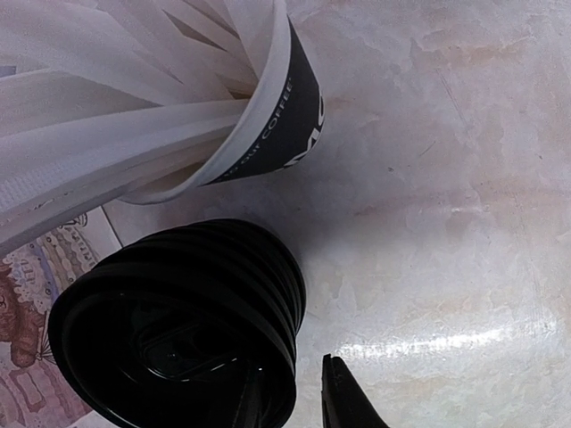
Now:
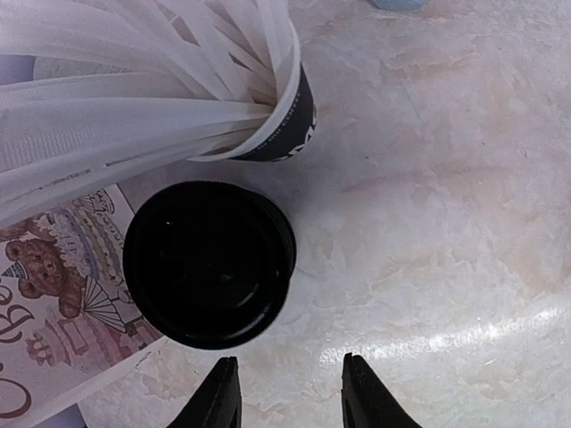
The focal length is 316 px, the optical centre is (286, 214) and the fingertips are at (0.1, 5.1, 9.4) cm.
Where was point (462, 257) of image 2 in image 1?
[502, 301]
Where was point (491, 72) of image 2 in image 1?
[550, 63]
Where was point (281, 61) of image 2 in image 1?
[255, 32]
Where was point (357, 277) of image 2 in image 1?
[369, 321]
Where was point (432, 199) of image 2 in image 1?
[472, 228]
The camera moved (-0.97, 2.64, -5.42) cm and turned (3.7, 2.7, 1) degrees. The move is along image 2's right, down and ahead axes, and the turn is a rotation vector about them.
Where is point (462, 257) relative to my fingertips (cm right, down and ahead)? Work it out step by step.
Match in image 1: (502, 301)
Lens distortion: too large to triangulate
Estimated depth ≈ 20.3 cm
Right of the camera ≈ 12.7 cm
Down from the camera ≈ 3.1 cm
From the fingertips = (right, down, depth) − fingertips = (12.7, 3.1, 20.3) − (0.1, 5.1, 9.4) = (12.6, -2.0, 10.9) cm
Between the fingers? no
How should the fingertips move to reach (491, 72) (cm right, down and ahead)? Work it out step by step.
Match in image 1: (550, 63)
Lens distortion: too large to triangulate
Estimated depth ≈ 19.2 cm
Right of the camera ≈ 15.9 cm
Down from the camera ≈ -11.0 cm
From the fingertips = (right, down, depth) − fingertips = (15.9, -11.0, 19.2) − (0.1, 5.1, 9.4) = (15.8, -16.1, 9.8) cm
Between the fingers? no
